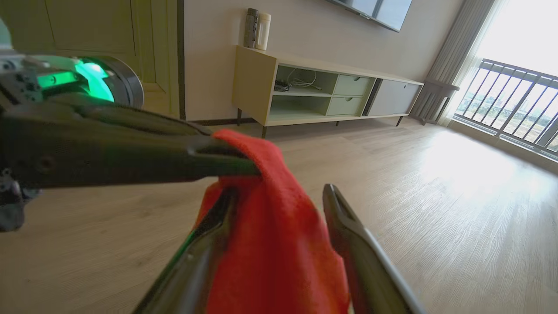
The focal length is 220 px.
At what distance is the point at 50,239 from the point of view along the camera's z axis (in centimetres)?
60.6

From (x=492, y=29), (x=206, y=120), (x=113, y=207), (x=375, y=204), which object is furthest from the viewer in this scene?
(x=492, y=29)

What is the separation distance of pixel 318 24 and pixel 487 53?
9.723 ft

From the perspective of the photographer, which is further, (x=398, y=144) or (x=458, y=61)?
(x=458, y=61)

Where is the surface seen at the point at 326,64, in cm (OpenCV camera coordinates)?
(34.4, -65.4, 153.0)

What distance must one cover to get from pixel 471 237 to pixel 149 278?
133.4 centimetres

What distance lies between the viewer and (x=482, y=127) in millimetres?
2912

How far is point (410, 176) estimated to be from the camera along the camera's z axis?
1.435 meters

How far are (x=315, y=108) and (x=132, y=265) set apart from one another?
55.60 inches

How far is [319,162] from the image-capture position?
1.341 metres

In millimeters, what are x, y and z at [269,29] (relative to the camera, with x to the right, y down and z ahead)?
(-58, -811, 1361)

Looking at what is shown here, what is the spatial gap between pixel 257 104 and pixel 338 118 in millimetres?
712

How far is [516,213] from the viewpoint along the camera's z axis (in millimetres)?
1284

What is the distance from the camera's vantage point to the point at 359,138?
189.4 centimetres

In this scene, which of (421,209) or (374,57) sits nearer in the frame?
(421,209)

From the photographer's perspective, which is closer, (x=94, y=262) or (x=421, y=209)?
(x=94, y=262)

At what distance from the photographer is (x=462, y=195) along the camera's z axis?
4.416 feet

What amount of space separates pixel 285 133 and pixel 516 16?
3665mm

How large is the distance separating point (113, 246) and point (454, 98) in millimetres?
3859

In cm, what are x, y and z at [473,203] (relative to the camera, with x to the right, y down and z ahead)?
(119.8, 28.5, 129.6)

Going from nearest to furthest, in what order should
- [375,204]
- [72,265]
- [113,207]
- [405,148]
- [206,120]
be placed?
1. [72,265]
2. [113,207]
3. [375,204]
4. [206,120]
5. [405,148]

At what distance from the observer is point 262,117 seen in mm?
1269

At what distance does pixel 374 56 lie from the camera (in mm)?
2176
